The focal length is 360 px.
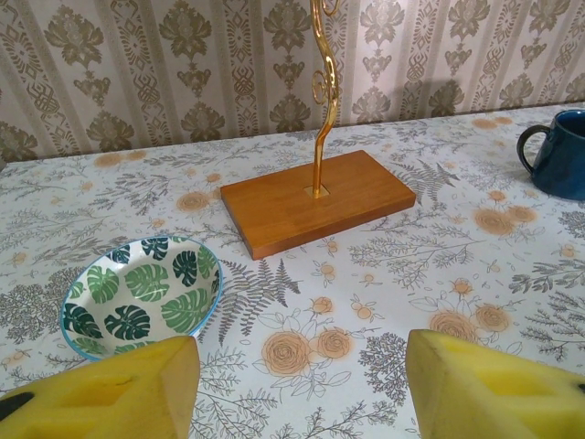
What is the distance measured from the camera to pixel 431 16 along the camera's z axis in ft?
1.748

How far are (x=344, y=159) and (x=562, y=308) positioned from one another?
0.967 ft

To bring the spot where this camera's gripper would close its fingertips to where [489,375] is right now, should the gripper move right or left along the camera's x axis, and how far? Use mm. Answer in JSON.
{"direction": "right", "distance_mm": 37}

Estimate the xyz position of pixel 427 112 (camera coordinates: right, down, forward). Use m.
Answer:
(0.237, -0.195, 0.639)

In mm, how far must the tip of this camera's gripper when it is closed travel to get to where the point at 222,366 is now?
222

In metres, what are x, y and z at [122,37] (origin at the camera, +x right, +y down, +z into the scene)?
(-0.232, -0.243, 0.471)

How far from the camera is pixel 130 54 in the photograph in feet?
1.595

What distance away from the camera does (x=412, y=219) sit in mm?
423

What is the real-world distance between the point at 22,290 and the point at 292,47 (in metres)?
0.454

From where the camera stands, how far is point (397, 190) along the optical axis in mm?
436

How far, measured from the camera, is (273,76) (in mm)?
544

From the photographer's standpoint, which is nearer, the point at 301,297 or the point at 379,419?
the point at 379,419

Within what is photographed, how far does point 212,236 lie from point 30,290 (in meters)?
0.185

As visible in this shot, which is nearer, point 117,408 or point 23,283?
point 117,408

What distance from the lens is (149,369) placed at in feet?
0.239

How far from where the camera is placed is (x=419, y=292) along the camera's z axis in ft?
1.128

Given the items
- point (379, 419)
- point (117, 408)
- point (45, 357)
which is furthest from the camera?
point (45, 357)

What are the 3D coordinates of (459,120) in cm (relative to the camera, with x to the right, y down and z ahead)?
(28.7, -17.5, 62.1)

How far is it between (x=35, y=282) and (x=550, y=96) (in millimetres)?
865

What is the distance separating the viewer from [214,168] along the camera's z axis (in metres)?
0.512

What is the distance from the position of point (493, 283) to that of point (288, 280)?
20.3cm

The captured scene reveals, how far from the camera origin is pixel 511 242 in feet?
1.287

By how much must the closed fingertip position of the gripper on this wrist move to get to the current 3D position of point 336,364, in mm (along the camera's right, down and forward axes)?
(32, 84, 196)

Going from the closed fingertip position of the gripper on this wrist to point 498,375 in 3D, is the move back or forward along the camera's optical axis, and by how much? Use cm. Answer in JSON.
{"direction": "back", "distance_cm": 2.2}

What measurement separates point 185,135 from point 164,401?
555mm

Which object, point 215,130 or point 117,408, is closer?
point 117,408

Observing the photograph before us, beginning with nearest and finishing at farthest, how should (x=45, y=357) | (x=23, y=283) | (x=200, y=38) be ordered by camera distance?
(x=45, y=357), (x=23, y=283), (x=200, y=38)
